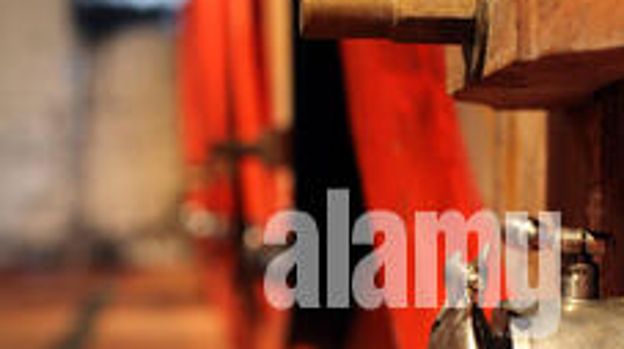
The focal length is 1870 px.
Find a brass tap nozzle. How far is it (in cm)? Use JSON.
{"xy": [391, 9], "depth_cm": 90.6}
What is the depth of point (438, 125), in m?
1.153
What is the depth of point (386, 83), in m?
1.162
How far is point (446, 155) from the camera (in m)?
1.144
